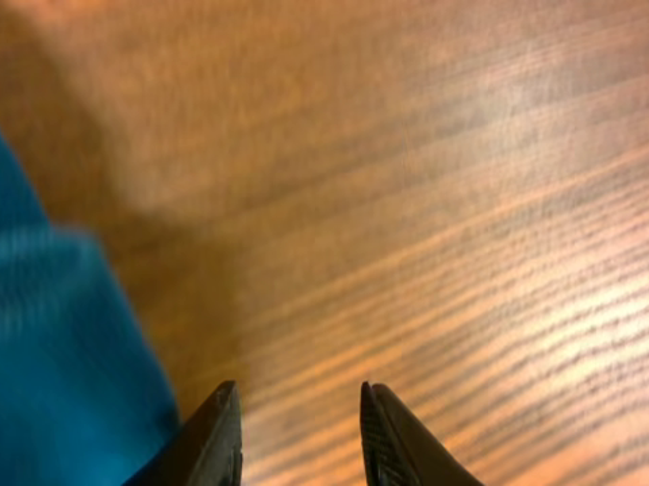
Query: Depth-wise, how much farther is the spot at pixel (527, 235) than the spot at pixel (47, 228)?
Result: My estimate is 1.2 inches.
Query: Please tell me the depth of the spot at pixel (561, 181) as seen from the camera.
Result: 6.8 inches from the camera.
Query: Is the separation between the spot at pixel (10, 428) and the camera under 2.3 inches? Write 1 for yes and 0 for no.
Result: 0
